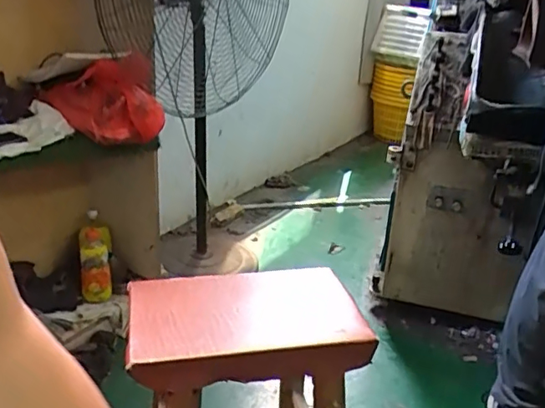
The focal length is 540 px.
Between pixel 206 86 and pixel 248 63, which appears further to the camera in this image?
pixel 248 63

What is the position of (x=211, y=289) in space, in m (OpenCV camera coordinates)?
(-0.105, 0.148, 0.931)

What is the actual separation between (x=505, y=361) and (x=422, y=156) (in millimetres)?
622

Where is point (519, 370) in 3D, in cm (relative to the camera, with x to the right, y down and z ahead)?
(58.5, 39.5, 127.8)

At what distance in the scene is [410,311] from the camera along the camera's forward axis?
5.740 ft

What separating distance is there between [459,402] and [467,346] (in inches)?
10.70

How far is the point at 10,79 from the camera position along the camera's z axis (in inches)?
59.33

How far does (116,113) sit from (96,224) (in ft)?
1.898

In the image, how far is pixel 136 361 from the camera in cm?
74.7

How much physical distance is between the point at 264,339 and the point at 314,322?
9.1 centimetres

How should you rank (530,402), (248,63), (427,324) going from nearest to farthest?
(530,402) → (427,324) → (248,63)

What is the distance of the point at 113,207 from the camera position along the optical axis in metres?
1.777

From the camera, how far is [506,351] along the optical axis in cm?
130.3

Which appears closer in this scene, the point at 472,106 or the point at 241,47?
the point at 472,106

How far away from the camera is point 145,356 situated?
2.465 feet

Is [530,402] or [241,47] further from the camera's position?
[241,47]

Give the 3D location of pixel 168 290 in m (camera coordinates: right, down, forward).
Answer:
(-0.179, 0.149, 0.930)

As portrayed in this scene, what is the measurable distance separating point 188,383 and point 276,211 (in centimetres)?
192.7

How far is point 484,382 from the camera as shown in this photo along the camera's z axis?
154.5 centimetres

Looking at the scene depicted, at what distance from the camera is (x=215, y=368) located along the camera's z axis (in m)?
0.776

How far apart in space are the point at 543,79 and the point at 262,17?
2.873ft

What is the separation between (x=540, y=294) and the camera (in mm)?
1151

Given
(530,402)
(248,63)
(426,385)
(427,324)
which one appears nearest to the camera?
(530,402)
